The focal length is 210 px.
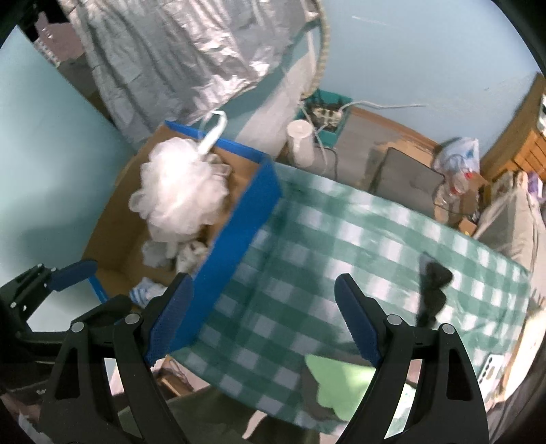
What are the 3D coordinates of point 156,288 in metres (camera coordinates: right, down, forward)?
(-0.167, 0.104, 0.284)

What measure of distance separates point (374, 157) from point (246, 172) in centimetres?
102.3

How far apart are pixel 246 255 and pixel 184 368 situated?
3.455 ft

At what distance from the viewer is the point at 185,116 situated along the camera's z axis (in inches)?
17.86

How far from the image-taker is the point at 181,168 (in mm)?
252

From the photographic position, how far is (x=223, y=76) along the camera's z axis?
16.78 inches

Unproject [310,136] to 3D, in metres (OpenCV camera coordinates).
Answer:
(0.216, -0.396, 0.913)

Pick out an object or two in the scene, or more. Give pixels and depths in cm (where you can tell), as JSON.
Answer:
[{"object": "plastic bag", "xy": [457, 157]}, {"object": "light green cloth", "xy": [341, 383], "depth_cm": 19.3}, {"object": "white cylinder", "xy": [302, 143], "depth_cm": 91.9}, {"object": "power strip", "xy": [328, 116], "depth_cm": 108.3}, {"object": "green checked tablecloth", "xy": [341, 246], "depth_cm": 28.9}]

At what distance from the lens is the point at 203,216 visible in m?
0.277

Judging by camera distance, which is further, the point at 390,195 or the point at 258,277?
the point at 390,195

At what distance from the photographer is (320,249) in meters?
0.295

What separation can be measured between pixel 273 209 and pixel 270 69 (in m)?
0.405

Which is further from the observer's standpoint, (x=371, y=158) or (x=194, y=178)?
(x=371, y=158)

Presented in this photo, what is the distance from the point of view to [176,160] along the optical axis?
0.255 meters

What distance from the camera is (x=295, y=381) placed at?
0.238 m

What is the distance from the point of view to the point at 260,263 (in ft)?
1.013

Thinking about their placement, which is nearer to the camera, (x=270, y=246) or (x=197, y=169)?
(x=197, y=169)

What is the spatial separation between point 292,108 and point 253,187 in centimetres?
99.2
